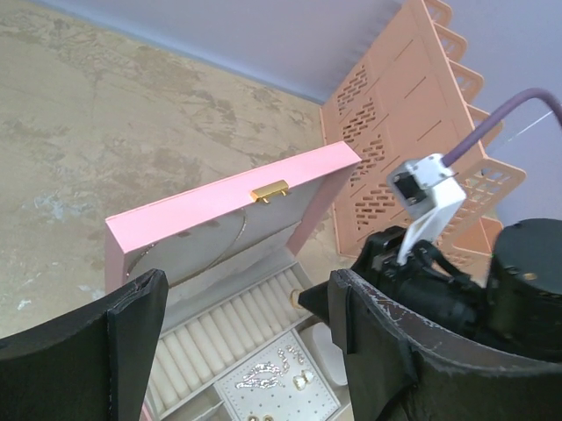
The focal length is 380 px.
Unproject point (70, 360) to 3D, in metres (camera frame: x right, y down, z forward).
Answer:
(-0.043, 0.030, 0.074)

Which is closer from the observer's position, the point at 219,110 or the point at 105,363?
the point at 105,363

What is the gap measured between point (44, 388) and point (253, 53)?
712 millimetres

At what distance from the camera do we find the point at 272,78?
0.76 metres

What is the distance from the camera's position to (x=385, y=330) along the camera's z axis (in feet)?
0.29

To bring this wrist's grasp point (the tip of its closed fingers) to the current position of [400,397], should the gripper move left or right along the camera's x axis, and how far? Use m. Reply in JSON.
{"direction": "right", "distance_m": 0.036}

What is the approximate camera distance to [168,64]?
2.113 feet

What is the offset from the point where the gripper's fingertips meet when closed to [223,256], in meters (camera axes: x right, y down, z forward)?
(-0.046, 0.019, 0.222)

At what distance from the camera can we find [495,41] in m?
0.71

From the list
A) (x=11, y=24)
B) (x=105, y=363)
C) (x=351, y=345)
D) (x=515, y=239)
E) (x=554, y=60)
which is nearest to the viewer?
(x=105, y=363)

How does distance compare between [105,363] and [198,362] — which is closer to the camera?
[105,363]

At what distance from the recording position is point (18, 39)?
1.745 ft

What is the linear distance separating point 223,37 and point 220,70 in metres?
0.06

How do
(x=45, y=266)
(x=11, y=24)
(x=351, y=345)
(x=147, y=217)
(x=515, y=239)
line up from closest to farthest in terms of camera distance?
(x=351, y=345) → (x=515, y=239) → (x=147, y=217) → (x=45, y=266) → (x=11, y=24)

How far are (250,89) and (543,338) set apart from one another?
0.62 metres

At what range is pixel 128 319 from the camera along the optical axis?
0.10m

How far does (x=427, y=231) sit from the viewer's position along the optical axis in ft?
0.90

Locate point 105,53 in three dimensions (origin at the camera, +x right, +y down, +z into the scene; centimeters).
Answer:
(-28.0, -25.0, 59.3)

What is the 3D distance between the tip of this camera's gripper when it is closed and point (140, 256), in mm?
143

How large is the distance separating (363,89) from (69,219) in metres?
0.50

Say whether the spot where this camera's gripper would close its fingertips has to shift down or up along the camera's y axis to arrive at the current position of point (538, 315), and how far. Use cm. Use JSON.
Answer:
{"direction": "down", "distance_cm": 2.8}

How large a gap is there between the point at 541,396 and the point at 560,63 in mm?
953

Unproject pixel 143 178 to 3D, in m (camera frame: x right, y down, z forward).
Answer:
(-0.191, -0.044, 0.518)

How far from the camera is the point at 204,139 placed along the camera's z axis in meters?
0.60

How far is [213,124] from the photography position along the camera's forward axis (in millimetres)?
626

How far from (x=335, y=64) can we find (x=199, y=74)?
10.12 inches

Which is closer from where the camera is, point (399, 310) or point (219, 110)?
point (399, 310)
